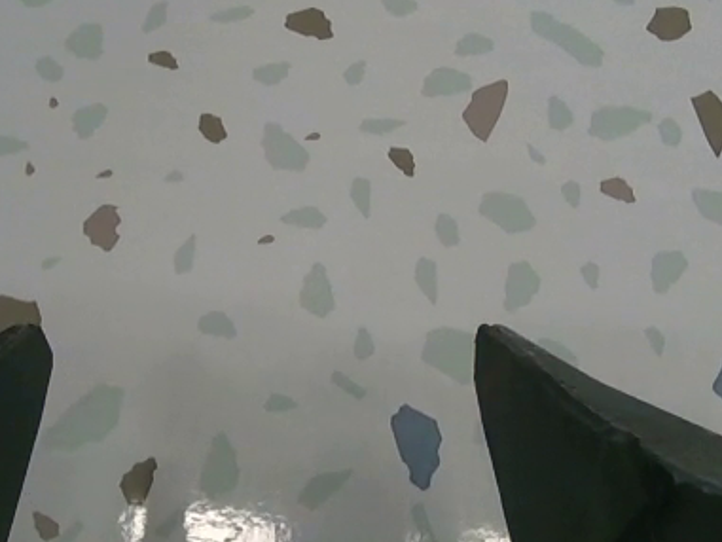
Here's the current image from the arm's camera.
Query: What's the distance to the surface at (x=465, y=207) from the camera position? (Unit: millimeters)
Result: 233 mm
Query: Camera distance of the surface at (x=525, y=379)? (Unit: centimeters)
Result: 12.4 cm
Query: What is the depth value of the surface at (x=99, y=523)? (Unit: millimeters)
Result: 187 mm
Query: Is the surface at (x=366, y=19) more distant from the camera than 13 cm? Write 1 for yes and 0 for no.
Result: 1
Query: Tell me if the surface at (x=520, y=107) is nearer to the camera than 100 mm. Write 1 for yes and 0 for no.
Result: 0
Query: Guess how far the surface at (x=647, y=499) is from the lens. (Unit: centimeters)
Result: 8.5 cm
